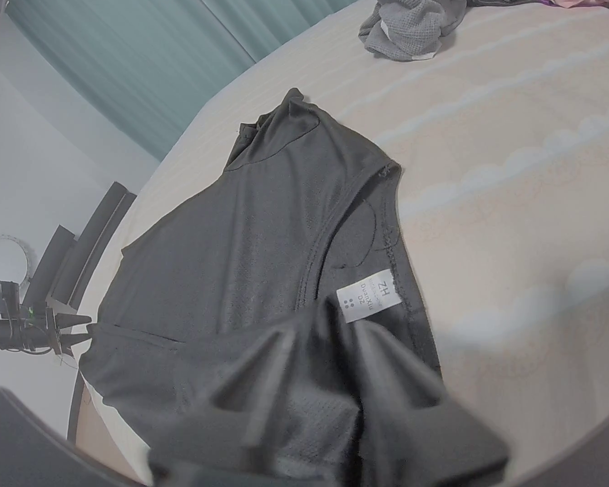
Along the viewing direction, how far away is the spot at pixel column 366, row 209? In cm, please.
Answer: 15.1cm
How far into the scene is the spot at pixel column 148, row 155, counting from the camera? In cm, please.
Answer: 216.4cm
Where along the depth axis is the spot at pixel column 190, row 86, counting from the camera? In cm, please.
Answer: 142.7cm
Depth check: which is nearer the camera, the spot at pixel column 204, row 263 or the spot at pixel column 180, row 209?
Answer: The spot at pixel column 204, row 263
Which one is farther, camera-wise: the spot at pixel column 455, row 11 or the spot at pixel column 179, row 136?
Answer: The spot at pixel column 179, row 136
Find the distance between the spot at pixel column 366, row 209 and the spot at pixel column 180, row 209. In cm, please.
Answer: 34.7cm
